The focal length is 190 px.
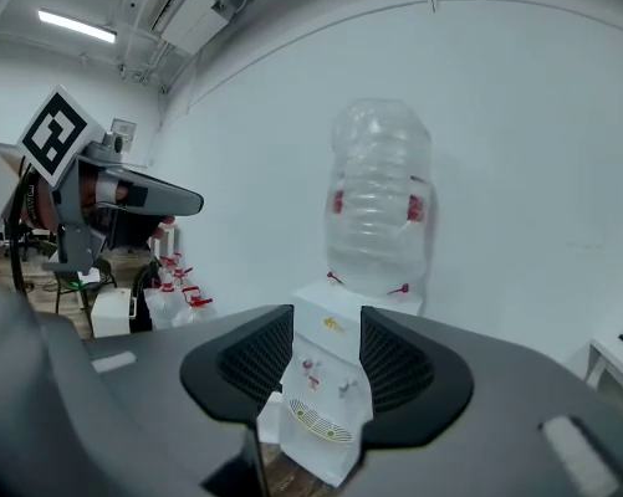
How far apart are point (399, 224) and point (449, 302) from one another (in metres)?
0.354

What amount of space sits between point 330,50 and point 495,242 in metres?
1.085

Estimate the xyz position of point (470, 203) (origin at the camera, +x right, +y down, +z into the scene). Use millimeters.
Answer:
(467, -119, 430)

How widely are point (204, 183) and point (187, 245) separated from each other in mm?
605

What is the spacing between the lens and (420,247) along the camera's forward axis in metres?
0.414

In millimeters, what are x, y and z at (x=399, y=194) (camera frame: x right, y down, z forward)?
(184, -109, 352)

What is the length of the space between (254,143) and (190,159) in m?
1.022

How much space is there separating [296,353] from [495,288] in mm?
613

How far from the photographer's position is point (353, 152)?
1.202ft

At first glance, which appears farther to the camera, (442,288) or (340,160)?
(442,288)

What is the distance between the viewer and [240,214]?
103.8 cm

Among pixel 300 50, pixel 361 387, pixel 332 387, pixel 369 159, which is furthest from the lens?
pixel 300 50

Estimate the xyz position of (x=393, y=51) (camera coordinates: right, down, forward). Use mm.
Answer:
(318, -777, 458)

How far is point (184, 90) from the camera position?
1.872m

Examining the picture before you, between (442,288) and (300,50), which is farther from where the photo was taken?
(300,50)

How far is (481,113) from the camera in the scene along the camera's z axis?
0.352 m

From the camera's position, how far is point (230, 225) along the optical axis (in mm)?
1105

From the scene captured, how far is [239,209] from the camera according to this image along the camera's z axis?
3.423 ft

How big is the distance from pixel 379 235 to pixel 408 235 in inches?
2.64

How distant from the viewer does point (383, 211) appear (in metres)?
0.365

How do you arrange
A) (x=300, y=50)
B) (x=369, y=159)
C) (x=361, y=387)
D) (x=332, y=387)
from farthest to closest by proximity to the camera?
1. (x=300, y=50)
2. (x=332, y=387)
3. (x=361, y=387)
4. (x=369, y=159)

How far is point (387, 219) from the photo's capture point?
1.201ft
